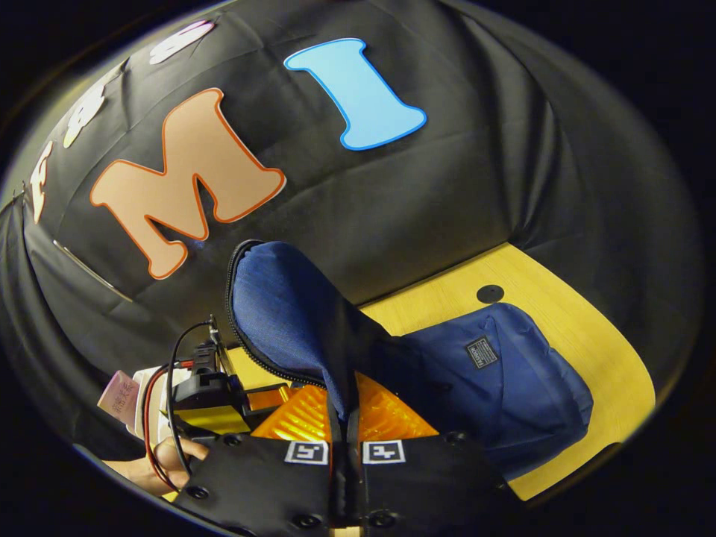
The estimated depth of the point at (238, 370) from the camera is 494mm.
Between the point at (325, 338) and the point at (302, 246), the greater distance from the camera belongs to the point at (302, 246).
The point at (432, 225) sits 433mm from the camera.
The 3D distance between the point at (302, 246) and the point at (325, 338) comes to 330mm.
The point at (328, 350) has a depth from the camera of 108mm.
